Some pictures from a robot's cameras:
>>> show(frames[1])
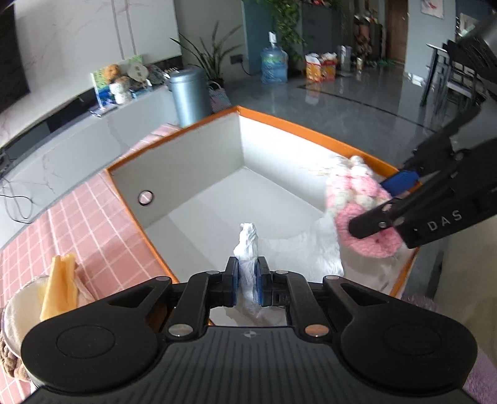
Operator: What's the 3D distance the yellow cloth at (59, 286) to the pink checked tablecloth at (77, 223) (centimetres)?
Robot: 16.8 centimetres.
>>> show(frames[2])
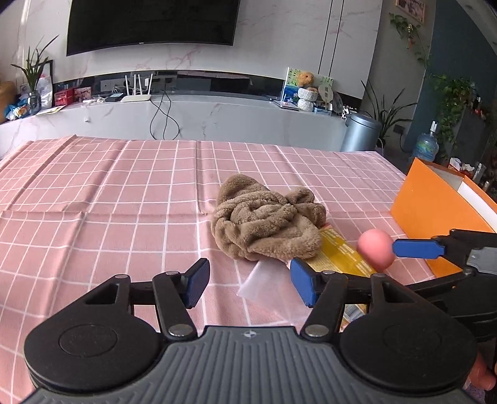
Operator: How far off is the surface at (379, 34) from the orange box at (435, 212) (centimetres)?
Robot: 202.5 centimetres.
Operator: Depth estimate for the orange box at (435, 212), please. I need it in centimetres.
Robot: 26.3 centimetres.
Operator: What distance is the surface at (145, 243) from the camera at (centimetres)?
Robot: 24.0 centimetres.
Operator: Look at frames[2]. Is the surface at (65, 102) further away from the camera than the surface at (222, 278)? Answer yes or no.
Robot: Yes.
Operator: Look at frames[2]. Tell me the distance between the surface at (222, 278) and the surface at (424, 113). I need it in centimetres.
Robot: 272.4 centimetres.
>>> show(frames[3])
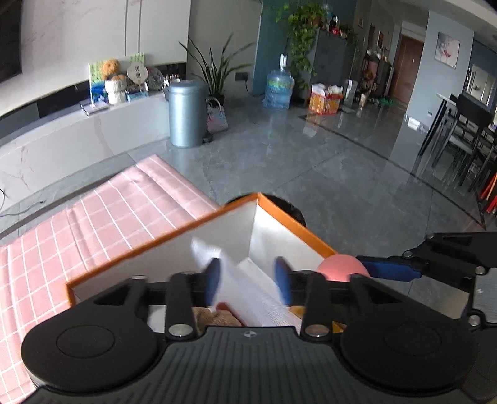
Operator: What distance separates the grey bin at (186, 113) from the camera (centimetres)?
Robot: 124.3 centimetres.
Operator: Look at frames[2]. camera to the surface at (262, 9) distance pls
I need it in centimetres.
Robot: 115.6 centimetres.
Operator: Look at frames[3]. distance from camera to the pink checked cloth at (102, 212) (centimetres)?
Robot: 33.6 centimetres.
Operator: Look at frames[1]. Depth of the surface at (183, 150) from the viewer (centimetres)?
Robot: 29.6 centimetres.
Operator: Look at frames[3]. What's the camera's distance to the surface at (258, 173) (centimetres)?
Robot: 123.1 centimetres.
